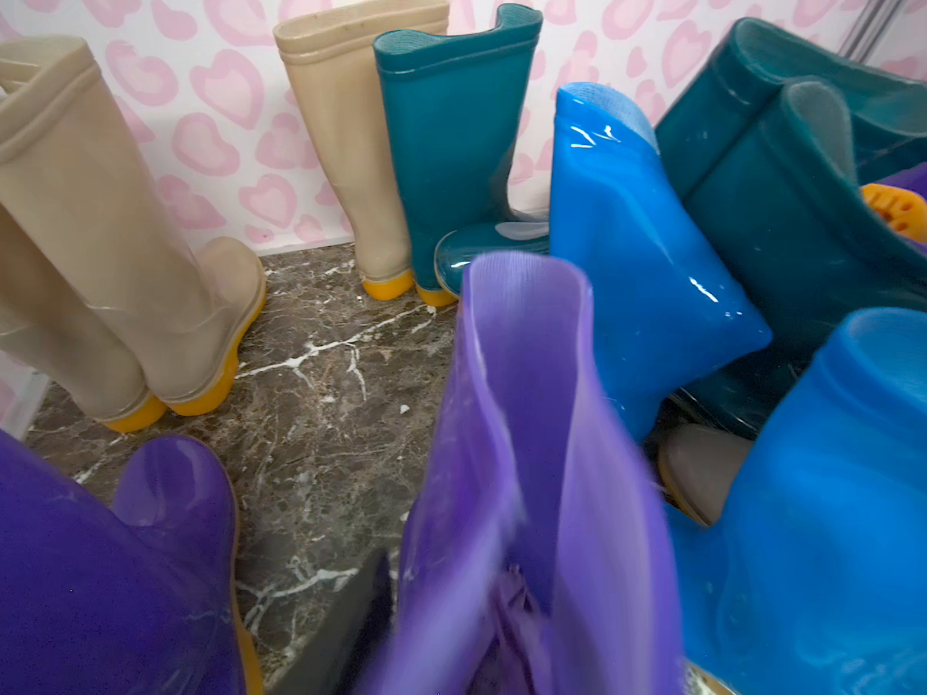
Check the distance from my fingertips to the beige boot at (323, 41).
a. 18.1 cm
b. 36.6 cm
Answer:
b
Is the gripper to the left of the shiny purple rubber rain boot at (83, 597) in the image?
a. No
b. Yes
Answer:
a
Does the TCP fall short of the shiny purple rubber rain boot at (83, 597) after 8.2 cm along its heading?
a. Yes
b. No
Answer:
b
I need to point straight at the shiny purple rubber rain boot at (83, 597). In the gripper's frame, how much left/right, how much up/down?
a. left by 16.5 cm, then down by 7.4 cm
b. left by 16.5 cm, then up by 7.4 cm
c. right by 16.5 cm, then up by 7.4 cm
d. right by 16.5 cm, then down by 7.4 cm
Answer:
a
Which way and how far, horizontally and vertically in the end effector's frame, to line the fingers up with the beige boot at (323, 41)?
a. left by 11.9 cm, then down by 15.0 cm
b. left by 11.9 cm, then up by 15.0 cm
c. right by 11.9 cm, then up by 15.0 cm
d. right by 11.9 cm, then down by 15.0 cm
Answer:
b
